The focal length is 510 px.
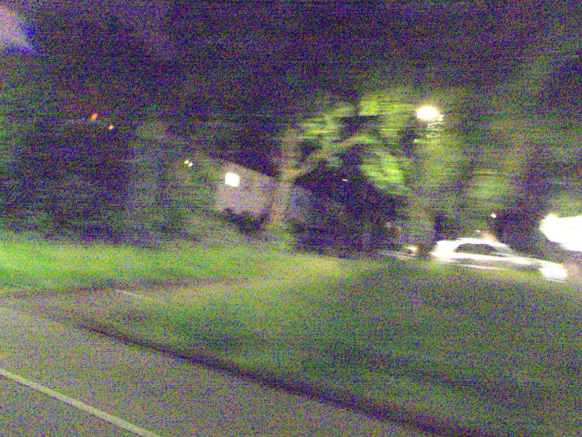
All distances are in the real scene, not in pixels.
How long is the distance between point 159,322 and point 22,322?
192 cm

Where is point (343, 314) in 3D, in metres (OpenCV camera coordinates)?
(0.82, 1.43, 7.74)

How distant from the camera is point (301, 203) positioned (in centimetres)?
5879

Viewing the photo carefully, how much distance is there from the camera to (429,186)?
1515cm

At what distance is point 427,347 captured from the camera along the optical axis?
6023mm

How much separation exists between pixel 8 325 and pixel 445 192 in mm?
10627

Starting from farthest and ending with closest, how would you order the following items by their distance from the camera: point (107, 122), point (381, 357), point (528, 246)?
point (528, 246), point (107, 122), point (381, 357)

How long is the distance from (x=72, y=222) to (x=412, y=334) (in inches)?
489

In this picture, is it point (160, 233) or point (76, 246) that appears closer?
point (76, 246)

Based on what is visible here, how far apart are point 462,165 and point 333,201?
51.6 m

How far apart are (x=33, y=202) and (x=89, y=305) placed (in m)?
9.26

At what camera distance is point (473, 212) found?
44.8 feet

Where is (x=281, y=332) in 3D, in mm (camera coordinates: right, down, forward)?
(-118, 1438, 6610)

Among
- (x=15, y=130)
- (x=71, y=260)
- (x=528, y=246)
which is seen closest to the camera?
(x=71, y=260)

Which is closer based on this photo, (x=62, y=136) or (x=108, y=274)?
(x=108, y=274)

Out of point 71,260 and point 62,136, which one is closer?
point 71,260

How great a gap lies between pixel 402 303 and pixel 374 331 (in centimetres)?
157

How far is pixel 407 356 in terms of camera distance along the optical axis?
18.8 ft

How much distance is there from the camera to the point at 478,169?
44.1ft

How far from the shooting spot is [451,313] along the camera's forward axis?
24.6 feet

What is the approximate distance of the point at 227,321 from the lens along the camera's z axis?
7.44 meters

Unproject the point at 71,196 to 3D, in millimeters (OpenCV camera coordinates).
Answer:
(-6472, -594, 15653)

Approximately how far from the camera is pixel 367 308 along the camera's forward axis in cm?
771
